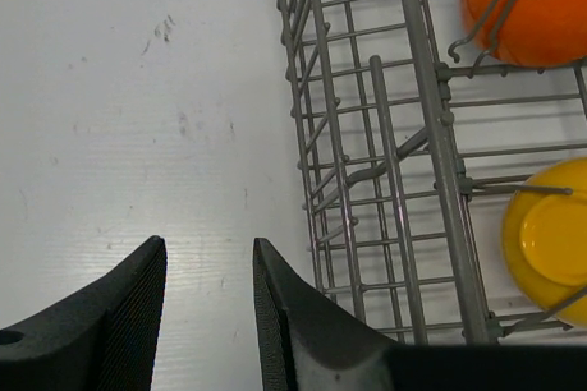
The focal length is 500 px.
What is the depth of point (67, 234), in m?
0.39
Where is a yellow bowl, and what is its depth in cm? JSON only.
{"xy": [565, 242], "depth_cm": 27.8}
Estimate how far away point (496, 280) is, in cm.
36.4
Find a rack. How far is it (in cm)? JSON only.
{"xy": [370, 3], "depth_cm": 42.5}
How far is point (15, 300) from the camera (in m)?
0.37
